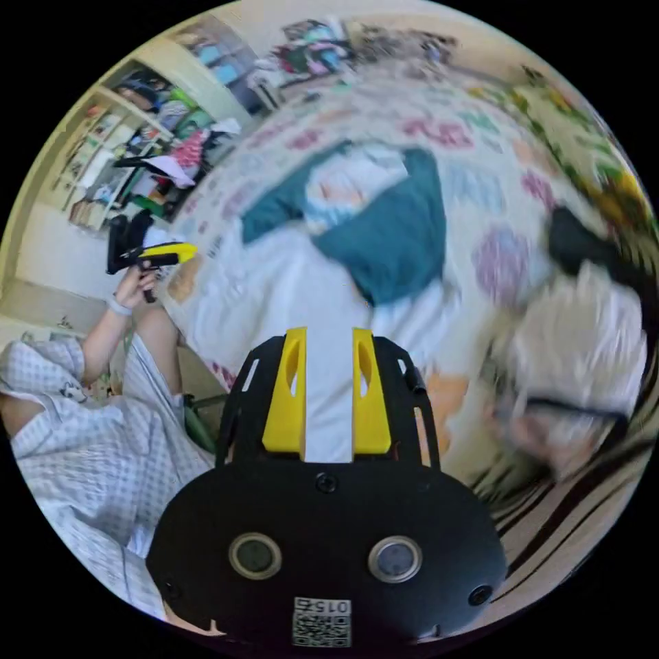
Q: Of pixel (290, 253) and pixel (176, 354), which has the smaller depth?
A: pixel (290, 253)
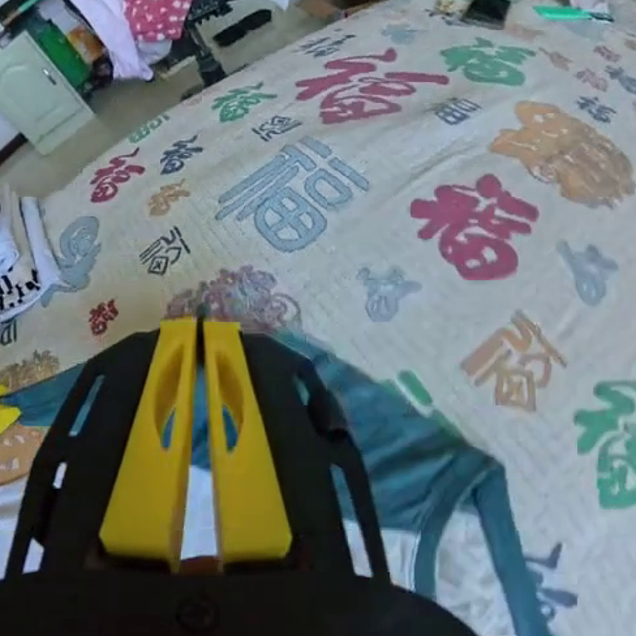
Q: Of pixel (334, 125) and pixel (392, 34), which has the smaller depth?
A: pixel (334, 125)
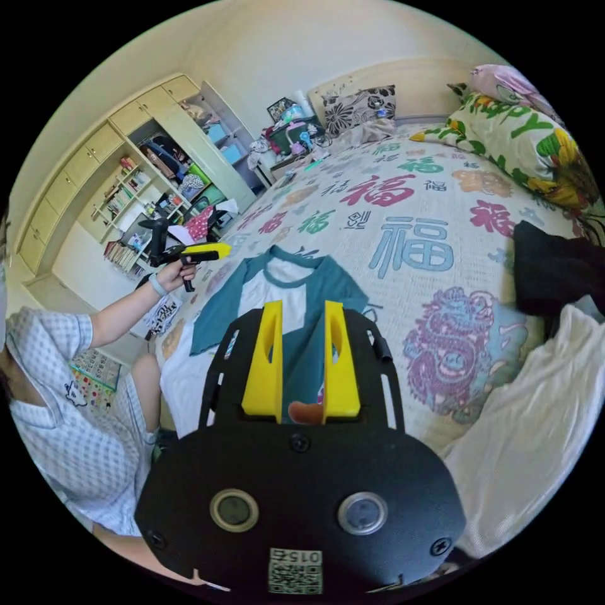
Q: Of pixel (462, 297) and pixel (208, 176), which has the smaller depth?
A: pixel (462, 297)
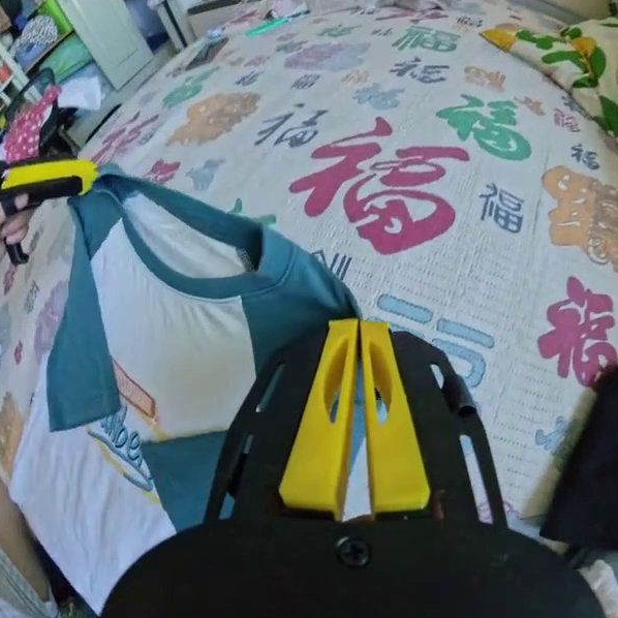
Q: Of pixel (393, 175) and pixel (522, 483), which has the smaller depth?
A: pixel (522, 483)
